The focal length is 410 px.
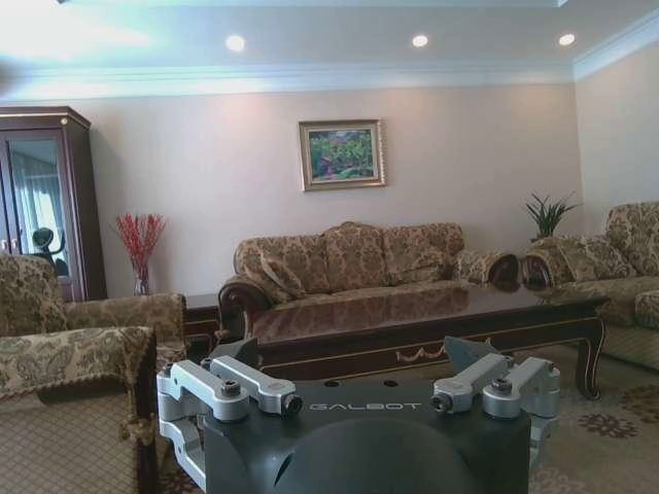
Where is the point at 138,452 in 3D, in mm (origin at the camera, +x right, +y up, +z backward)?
(-666, -692, -1394)

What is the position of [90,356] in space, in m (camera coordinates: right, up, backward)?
(-0.735, -0.318, -1.230)

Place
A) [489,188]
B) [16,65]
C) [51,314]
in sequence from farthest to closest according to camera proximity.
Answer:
[489,188], [16,65], [51,314]

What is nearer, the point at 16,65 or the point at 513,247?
the point at 16,65

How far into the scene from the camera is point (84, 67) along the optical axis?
10.939 feet

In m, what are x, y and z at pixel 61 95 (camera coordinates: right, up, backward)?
(-2.266, 1.326, -3.379)

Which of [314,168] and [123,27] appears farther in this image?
[314,168]

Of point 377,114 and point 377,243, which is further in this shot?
point 377,114

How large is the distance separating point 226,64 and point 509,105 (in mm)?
2785

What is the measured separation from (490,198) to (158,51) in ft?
10.724

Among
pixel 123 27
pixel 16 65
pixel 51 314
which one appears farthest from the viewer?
pixel 16 65

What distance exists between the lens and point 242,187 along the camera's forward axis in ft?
11.958

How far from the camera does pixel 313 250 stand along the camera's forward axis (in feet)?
11.358

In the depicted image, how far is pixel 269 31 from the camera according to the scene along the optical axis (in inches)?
120.09

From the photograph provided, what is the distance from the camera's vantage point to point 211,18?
2.809 meters

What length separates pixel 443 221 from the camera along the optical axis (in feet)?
13.043

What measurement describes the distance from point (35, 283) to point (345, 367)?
151.1 cm

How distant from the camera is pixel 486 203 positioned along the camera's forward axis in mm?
4047

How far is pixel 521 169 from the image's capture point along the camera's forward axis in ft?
13.488

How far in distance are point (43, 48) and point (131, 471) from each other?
10.373ft

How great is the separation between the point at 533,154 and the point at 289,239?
8.774 feet

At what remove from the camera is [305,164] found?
3.730 meters

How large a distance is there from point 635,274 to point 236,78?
346.4cm
